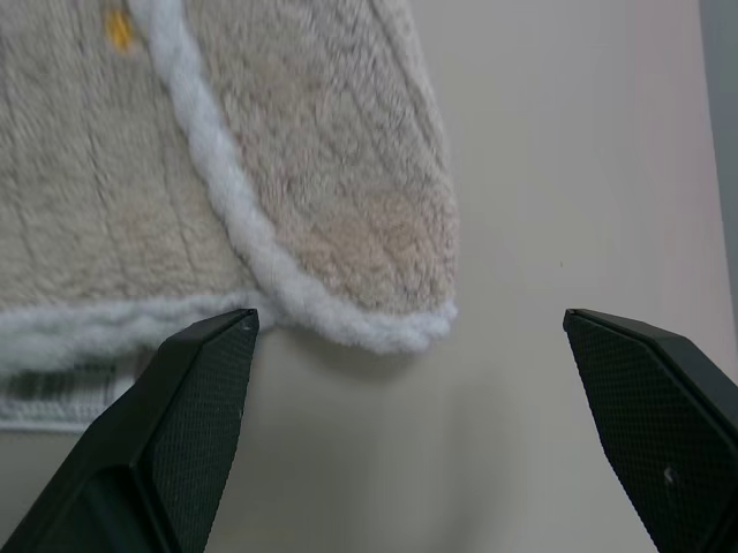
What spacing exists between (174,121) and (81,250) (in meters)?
0.03

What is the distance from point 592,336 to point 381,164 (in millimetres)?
67

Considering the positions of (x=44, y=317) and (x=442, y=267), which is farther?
(x=442, y=267)

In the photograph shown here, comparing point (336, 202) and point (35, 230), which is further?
point (336, 202)

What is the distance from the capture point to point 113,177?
91mm

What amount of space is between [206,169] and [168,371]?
0.05m

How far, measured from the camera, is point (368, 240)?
117 mm

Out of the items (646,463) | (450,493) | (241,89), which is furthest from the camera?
(450,493)

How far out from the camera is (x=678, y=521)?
2.63 inches

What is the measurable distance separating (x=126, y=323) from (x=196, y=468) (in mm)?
35

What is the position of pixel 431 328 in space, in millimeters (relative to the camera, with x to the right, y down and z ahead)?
(20, 15, 130)

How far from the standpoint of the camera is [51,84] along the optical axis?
87mm

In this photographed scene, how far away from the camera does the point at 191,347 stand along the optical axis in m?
0.07

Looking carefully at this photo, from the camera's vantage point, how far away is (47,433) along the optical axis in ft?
0.28

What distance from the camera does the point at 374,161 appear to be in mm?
121

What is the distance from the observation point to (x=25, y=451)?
0.08 meters

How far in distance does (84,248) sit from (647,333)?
10.2 centimetres

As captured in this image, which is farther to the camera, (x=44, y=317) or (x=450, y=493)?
(x=450, y=493)

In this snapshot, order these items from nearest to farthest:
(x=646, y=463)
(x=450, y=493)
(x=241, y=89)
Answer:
(x=646, y=463) < (x=241, y=89) < (x=450, y=493)

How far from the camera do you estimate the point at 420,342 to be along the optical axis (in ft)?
0.42

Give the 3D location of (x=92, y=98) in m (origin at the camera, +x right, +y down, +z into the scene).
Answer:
(-0.054, -0.036, 0.091)

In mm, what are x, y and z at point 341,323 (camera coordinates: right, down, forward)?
(-5, 11, 110)

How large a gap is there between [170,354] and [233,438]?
0.02m
